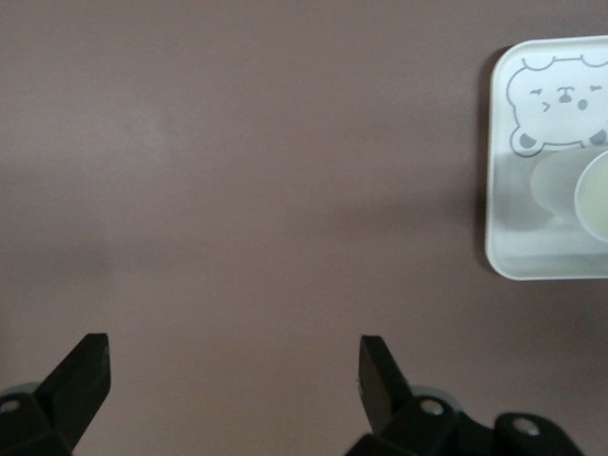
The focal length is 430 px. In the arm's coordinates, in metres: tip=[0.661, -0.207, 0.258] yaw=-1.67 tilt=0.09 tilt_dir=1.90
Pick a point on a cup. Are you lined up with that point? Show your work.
Cup: at (570, 181)
Where the gripper would land: (273, 225)
Offset right in the picture: about 0.237 m
Offset up in the picture: about 0.050 m
Picture right, in the arm's axes = (cos(yaw), sin(yaw)) = (cos(-1.67), sin(-1.67)) = (-0.099, -0.995)
Picture up, in the arm's axes = (-sin(yaw), cos(yaw)) = (0.995, -0.099)
Move = offset right * picture right + offset up * picture up = 0.237 * (-0.099, -0.995) + 0.050 * (0.995, -0.099) = (0.026, -0.241) m
Target = tip + move = (0.661, -0.207) + (0.026, -0.241) = (0.687, -0.448) m
Distance to move = sqrt(0.026^2 + (-0.241)^2) = 0.242 m
Lined up (within 0.02 m)? 0.242 >= 0.02, so no
